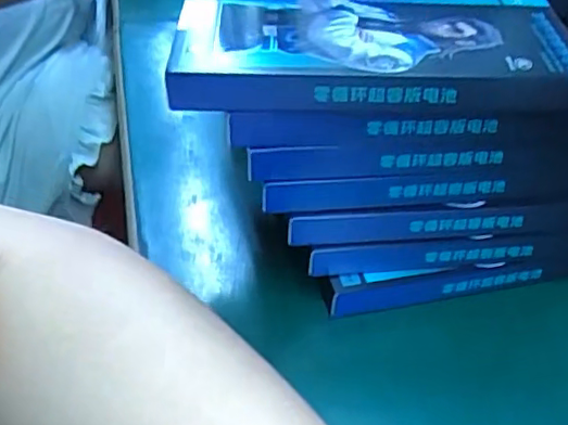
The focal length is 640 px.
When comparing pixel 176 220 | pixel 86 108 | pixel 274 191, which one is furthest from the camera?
pixel 86 108

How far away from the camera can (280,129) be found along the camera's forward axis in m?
0.256

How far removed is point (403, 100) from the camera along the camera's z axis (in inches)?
9.68

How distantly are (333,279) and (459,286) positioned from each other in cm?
6.5

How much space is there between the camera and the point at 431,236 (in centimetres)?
29.2

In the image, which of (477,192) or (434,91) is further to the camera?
(477,192)

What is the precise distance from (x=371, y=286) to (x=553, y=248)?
0.306 ft

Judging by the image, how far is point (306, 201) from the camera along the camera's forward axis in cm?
27.8

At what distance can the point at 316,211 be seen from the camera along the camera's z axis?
282 mm

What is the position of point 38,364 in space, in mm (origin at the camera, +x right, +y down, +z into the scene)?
(-77, 48, 204)

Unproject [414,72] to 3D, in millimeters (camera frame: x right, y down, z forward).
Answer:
(49, -53, 241)

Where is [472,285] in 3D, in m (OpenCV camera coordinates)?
(0.094, 0.036, 0.310)

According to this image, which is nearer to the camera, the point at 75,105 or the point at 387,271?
the point at 387,271

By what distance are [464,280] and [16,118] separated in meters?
0.593

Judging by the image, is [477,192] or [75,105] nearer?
[477,192]

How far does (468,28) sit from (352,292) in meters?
0.127

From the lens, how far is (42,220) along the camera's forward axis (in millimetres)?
258

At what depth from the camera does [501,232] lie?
0.295 metres

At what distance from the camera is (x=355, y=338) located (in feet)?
0.977

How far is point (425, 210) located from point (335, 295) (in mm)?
57

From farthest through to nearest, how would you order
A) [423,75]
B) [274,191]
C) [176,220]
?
1. [176,220]
2. [274,191]
3. [423,75]

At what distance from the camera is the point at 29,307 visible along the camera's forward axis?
0.713 ft

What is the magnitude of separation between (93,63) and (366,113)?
57.5 cm
